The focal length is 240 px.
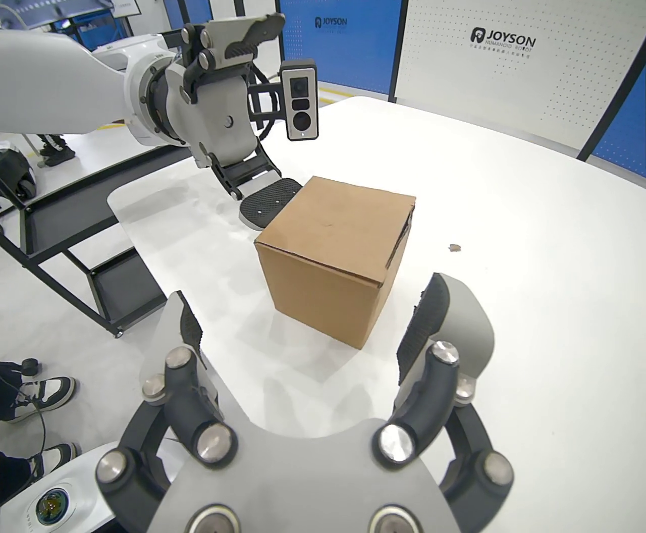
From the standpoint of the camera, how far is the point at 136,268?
100.0 cm

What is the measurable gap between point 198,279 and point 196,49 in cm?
17.7

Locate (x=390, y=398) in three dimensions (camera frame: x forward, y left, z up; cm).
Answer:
(16.3, -5.0, -9.1)

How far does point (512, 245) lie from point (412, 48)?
2.149 meters

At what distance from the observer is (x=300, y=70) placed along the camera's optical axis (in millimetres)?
213

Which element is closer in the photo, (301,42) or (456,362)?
(456,362)

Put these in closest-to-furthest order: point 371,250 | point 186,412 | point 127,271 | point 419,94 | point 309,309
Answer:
point 186,412 < point 371,250 < point 309,309 < point 127,271 < point 419,94

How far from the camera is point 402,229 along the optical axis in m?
0.153

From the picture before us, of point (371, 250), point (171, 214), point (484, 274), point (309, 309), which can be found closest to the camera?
point (371, 250)

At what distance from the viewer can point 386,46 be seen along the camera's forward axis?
1.907 meters

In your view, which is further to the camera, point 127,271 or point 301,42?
point 301,42

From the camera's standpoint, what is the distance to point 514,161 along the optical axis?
36.8cm

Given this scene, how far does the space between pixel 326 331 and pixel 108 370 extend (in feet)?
3.232

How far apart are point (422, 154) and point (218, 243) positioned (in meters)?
0.342

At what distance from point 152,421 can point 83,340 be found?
1.164 meters

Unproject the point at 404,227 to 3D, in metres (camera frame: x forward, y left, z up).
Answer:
(0.156, -0.056, 0.023)

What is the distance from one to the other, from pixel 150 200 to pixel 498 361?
1.336ft

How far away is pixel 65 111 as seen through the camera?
0.204m

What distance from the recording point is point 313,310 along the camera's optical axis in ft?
0.576

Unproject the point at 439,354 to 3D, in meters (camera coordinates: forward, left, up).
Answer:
(0.073, -0.038, -0.028)

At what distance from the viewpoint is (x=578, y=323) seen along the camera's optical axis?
0.189 meters

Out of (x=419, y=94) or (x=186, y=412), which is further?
(x=419, y=94)

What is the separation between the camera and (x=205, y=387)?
0.077 m
